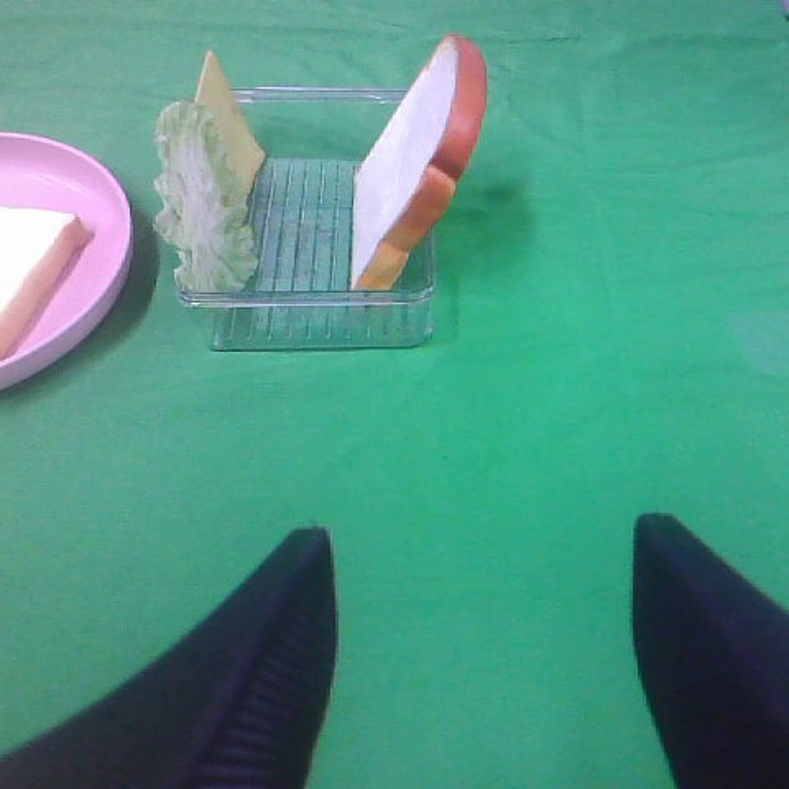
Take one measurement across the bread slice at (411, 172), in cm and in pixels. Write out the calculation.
Real size ~ 13.9 cm
Endpoints: (350, 270), (482, 61)
Apparent size = sqrt((482 - 350)**2 + (270 - 61)**2) = 247 px
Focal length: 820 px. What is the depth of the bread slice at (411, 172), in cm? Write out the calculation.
Depth = focal length * real size / apparent size = 820 * 13.9 / 247 = 46.1 cm
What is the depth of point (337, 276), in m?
0.492
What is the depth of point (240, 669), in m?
0.080
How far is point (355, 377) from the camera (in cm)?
44.6
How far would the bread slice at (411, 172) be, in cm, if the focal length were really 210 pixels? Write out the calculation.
Depth = focal length * real size / apparent size = 210 * 13.9 / 247 = 11.8 cm
